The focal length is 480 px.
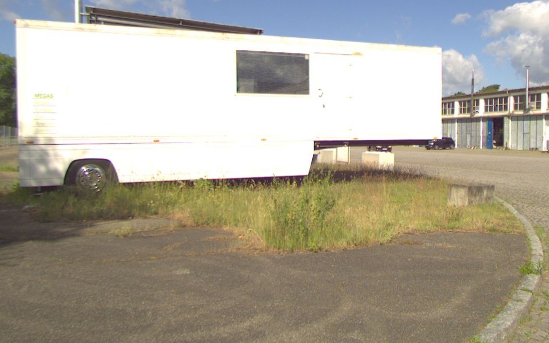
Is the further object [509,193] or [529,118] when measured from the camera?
[529,118]

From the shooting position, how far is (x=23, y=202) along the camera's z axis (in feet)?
33.0

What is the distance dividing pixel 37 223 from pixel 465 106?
2628 inches

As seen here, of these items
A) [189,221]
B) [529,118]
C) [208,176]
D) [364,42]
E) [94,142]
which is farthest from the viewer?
[529,118]

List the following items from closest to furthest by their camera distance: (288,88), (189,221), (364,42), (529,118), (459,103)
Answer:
1. (189,221)
2. (364,42)
3. (288,88)
4. (529,118)
5. (459,103)

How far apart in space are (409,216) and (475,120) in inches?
2465

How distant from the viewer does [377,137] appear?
12480mm

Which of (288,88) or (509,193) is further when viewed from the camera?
(288,88)

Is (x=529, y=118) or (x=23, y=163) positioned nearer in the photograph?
(x=23, y=163)

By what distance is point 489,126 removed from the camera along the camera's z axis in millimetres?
62383

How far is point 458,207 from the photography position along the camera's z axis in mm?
8837

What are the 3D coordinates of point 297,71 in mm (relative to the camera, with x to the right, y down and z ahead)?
(708, -2888, 14255)

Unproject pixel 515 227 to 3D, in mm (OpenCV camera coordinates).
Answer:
(3882, 863, 7588)

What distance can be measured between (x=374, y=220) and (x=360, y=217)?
9.2 inches

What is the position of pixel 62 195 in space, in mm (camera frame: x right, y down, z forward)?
(-4305, 455, 10132)

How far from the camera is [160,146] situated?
427 inches

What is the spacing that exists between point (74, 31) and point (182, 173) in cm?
363

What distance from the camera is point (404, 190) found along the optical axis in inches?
466

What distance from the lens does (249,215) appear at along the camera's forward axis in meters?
7.45

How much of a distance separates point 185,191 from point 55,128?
2.96 m

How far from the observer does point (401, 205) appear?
9.28m

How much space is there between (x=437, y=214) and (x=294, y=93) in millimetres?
7134

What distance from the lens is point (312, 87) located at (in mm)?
11823
